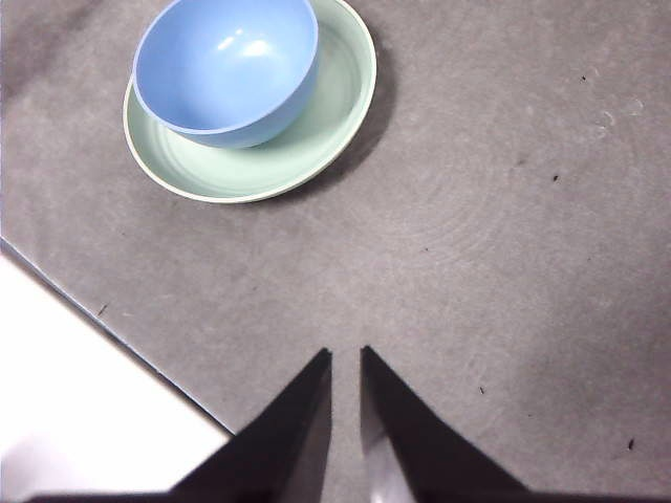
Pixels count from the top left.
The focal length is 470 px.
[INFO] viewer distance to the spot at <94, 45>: 17.2 inches
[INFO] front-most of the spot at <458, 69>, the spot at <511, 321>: the spot at <511, 321>
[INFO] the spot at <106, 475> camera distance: 11.9 inches
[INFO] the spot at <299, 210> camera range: 13.5 inches
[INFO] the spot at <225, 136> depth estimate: 12.4 inches
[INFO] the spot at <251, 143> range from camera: 13.2 inches
